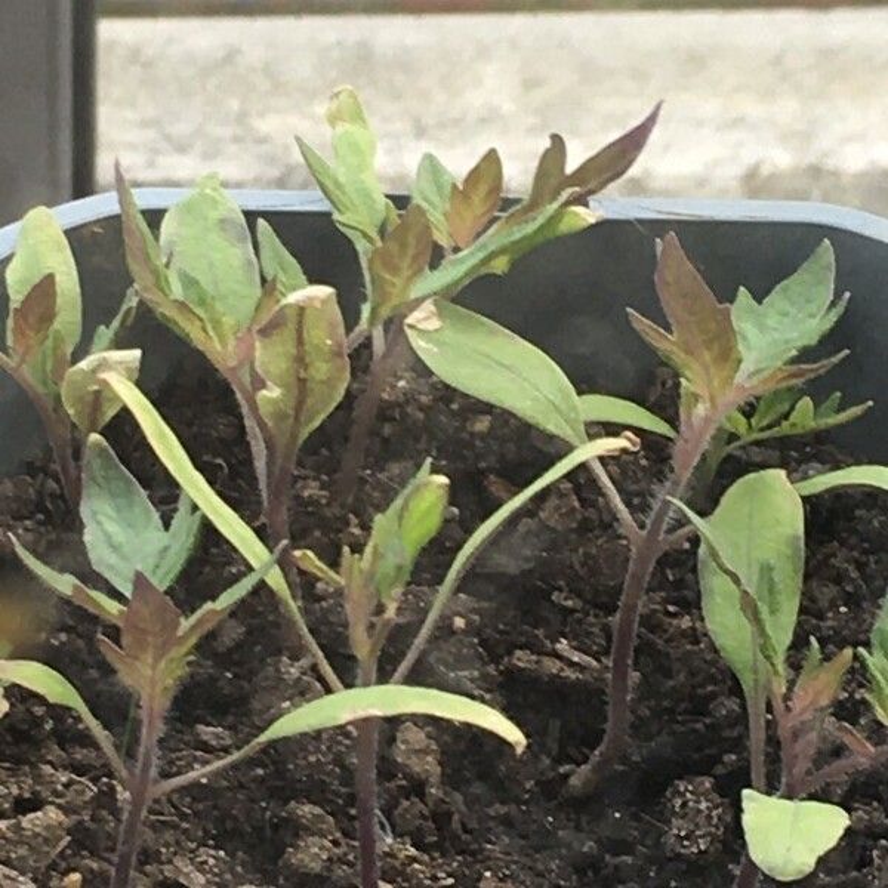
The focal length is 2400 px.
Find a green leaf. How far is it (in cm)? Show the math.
Position in the image: (389, 709)
Edges: (250, 745), (514, 724)
Span in pixels = √((514 - 250)² + (745 - 724)²) = 265 px
True span ≈ 2.3 cm
Depth = focal length · true span / span in pixels = 2400 · 2.3 / 265 = 20.8 cm
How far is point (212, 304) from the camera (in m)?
0.246
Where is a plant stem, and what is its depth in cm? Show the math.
Position in the image: (632, 607)
Edges: (585, 794), (691, 424)
Span in pixels = √((691 - 585)² + (794 - 424)²) = 385 px
True span ≈ 4.0 cm
Depth = focal length · true span / span in pixels = 2400 · 4.0 / 385 = 24.9 cm
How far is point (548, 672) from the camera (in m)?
0.274
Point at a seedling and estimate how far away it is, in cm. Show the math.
Position in the image: (708, 407)
Edges: (570, 789), (823, 243)
Span in pixels = √((823 - 570)² + (789 - 243)²) = 602 px
True span ≈ 6.2 cm
Depth = focal length · true span / span in pixels = 2400 · 6.2 / 602 = 24.7 cm
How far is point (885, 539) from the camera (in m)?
0.295
